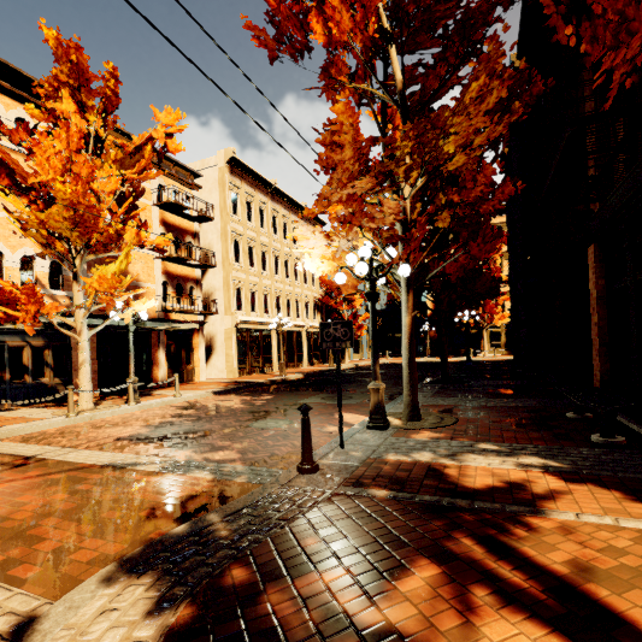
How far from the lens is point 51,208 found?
9.94 meters

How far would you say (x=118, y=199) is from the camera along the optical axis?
1297 cm

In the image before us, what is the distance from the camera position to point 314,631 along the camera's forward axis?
2196mm

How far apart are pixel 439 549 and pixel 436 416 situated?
5.55 meters

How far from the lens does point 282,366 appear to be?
22.2 meters

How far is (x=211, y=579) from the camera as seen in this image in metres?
2.80

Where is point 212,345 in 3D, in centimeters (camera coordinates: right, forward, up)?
(-670, 2363, -155)

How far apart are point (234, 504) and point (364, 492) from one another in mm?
1403

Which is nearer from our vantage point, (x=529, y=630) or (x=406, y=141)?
(x=529, y=630)

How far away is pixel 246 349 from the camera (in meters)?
24.5

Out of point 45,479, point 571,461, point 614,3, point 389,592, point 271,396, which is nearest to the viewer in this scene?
point 389,592

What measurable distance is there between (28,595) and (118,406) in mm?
10288

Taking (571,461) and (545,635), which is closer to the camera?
(545,635)

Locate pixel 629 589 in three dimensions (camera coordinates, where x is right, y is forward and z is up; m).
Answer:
(1.97, 2.39, -1.72)

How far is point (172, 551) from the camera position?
3.18 meters

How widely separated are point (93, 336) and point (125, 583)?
15534mm

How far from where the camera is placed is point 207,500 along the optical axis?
14.4 ft

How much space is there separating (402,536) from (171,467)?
156 inches

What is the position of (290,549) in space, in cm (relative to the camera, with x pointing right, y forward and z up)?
(-25, 309, -191)

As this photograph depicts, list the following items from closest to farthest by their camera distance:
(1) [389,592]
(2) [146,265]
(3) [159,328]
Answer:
(1) [389,592], (3) [159,328], (2) [146,265]

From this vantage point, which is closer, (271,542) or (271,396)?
(271,542)

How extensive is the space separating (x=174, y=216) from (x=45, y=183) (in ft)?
36.1

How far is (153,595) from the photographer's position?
260cm
